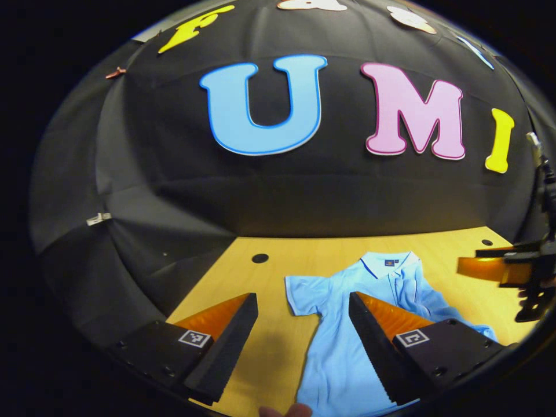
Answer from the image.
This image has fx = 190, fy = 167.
Which of point column 236, row 95 and point column 301, row 222 is at the front, depth-wise?
Point column 236, row 95, by the look of it.
From where this photo was taken, how far away is point column 227, row 206?
Depth: 57.5 centimeters.
Measure how far point column 301, row 222 and point column 207, row 147 are from each other.
I get 38.3 centimeters.
How far does point column 204, row 284 lie from the point of view of this shot?
I'd estimate 45.3 centimeters.
